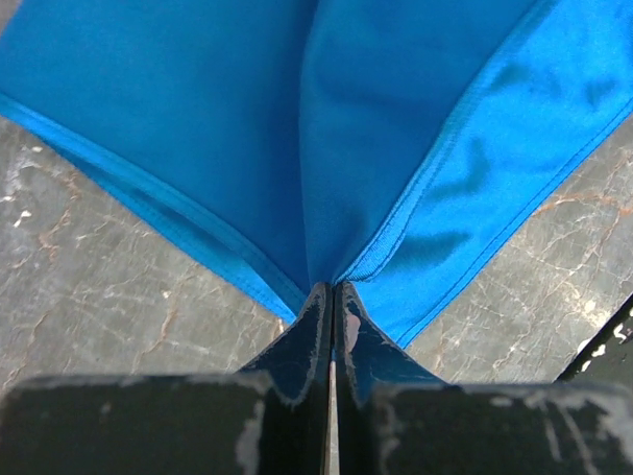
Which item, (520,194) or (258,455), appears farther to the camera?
(520,194)

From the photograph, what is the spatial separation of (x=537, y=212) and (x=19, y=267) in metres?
0.268

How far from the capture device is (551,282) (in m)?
0.252

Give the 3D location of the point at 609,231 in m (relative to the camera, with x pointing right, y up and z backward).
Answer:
(0.168, 0.004, -0.249)

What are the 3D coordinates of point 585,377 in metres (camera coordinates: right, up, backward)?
(0.165, -0.086, -0.267)

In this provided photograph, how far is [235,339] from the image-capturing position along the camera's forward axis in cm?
24.2

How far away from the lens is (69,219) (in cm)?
22.2

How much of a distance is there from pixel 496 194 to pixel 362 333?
0.161 m

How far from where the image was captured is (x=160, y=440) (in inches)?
1.24

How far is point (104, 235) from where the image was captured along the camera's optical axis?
22.5 cm

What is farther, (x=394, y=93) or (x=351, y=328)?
(x=394, y=93)

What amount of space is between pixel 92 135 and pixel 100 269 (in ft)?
0.215

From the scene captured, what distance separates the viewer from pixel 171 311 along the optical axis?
236 millimetres

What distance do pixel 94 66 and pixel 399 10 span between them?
0.136 metres

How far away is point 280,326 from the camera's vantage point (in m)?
0.243

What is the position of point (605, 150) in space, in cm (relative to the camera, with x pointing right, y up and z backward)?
(15.9, 4.8, -23.9)

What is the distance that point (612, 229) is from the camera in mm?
249

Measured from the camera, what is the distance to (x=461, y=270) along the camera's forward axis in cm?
23.7

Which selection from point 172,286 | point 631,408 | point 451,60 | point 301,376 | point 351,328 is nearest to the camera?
point 631,408

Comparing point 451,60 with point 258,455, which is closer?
point 258,455

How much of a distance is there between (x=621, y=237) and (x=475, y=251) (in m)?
0.094

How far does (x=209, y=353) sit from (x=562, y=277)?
0.665 feet

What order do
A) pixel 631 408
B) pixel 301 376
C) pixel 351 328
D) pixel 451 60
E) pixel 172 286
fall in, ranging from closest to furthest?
pixel 631 408 < pixel 301 376 < pixel 351 328 < pixel 451 60 < pixel 172 286
